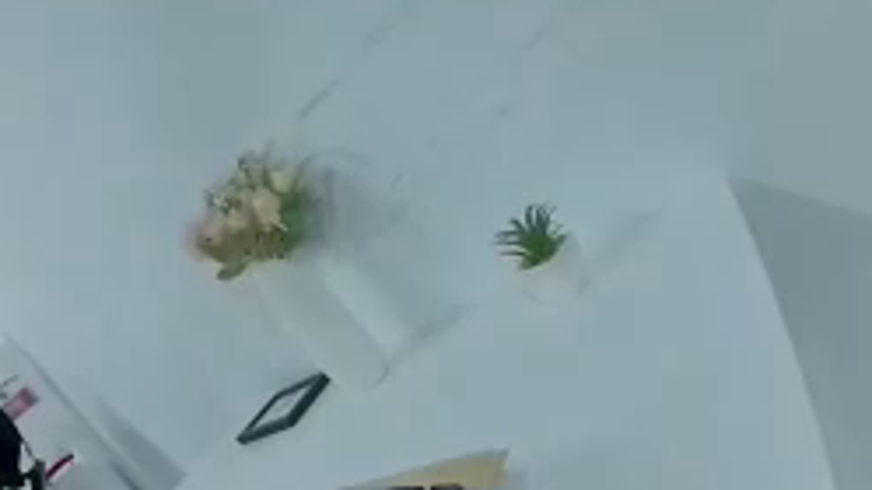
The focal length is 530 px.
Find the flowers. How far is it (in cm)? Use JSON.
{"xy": [246, 208], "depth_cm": 58.1}
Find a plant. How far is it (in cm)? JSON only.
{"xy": [530, 239], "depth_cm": 48.6}
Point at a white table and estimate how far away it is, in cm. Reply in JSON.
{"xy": [688, 334], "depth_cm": 32.2}
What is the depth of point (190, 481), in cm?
77.4
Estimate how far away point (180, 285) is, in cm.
83.6
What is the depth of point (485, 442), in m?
0.38
